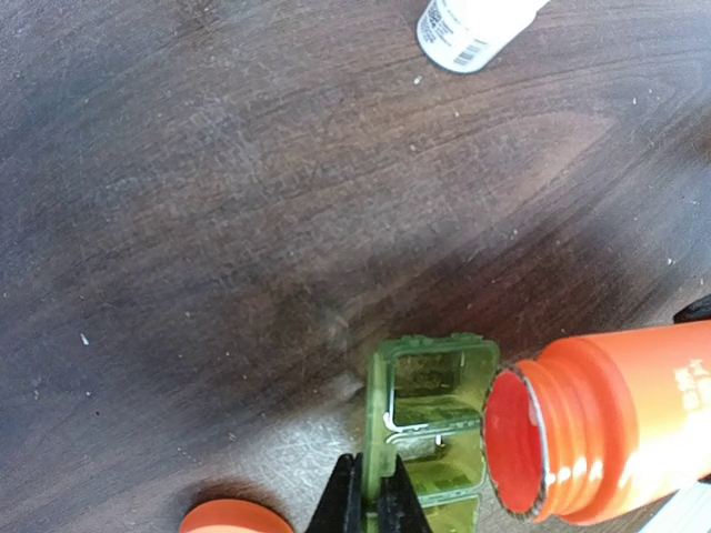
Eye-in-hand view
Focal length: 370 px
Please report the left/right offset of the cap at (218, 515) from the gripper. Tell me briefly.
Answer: Measured left/right from the fingertips, the cap at (218, 515) sits 5.6 cm to the left.
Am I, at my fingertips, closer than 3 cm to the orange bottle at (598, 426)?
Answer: No
